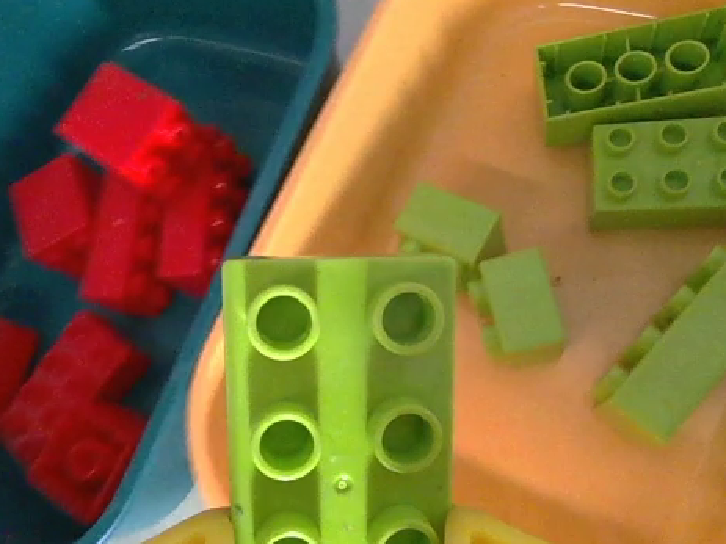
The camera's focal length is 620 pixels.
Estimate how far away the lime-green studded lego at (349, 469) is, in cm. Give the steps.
Real size ≈ 3.0 cm
Opposite edges: (231, 472), (449, 468)
Size in the image = sqrt((449 - 231)^2 + (472 - 468)^2) = 218 px
Depth = focal length * real size / size in the image = 620 * 3.0 / 218 = 8.5 cm
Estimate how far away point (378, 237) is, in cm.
24.1
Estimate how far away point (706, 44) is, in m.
0.21
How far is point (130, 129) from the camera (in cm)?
21.7
